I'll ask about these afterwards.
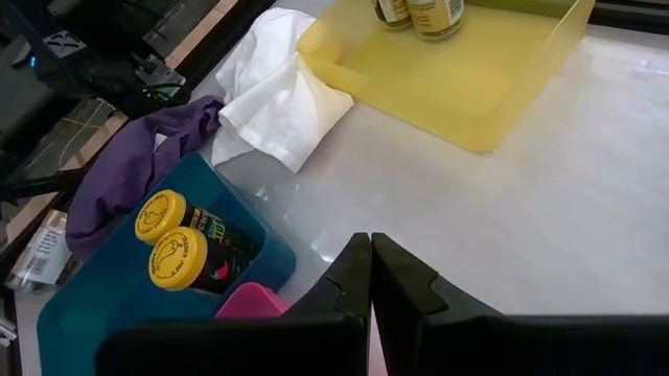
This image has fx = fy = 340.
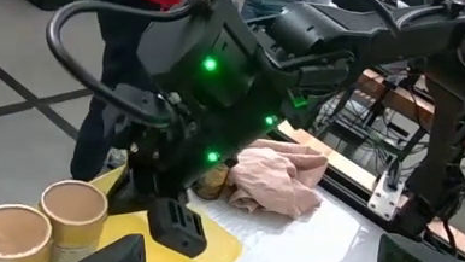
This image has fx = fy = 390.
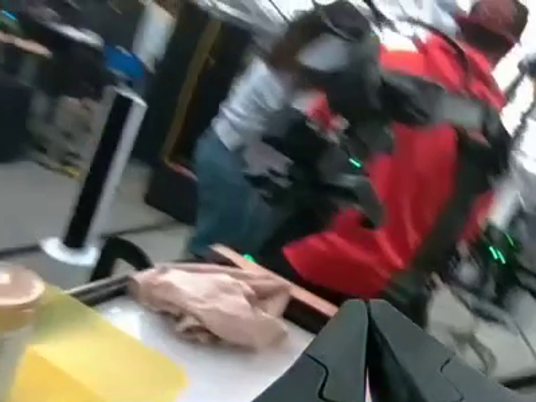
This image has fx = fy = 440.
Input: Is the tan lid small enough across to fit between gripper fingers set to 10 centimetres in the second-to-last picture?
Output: Yes.
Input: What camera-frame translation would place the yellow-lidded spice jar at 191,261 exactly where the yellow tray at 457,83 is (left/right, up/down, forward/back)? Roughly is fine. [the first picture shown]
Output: Right 24 centimetres, up 17 centimetres and forward 11 centimetres.
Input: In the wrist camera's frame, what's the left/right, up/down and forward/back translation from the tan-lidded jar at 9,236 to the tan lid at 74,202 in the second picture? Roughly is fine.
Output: Right 3 centimetres, up 2 centimetres and forward 5 centimetres.
